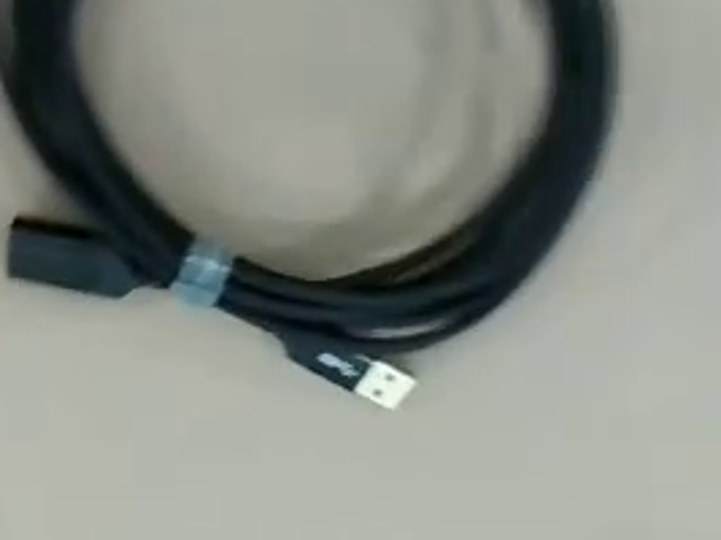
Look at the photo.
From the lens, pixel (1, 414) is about 25.1 cm away.
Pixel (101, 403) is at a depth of 25.5 cm.
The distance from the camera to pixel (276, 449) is 26.6 cm.
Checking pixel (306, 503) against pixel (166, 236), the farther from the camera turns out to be pixel (306, 503).
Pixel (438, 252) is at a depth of 25.4 cm.
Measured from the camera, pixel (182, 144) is 24.4 cm away.
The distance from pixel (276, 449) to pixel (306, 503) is 1.9 cm.
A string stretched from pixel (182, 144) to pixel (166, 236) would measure 2.5 cm.
